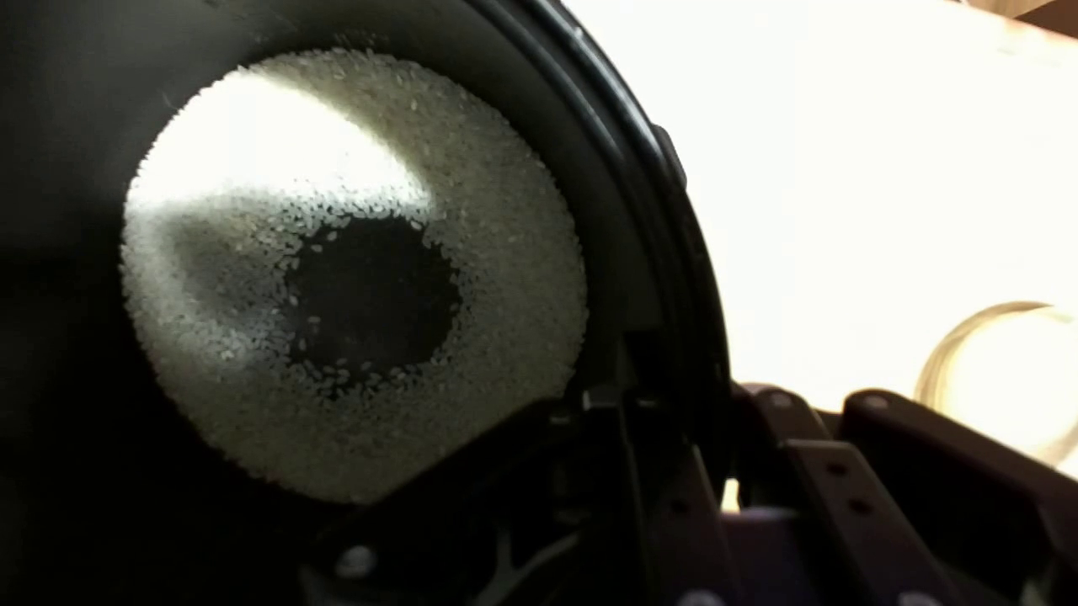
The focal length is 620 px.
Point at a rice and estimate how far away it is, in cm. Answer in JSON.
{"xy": [305, 150], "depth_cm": 19.6}
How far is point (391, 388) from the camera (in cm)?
22.0
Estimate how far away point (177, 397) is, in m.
0.218
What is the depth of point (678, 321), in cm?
13.0
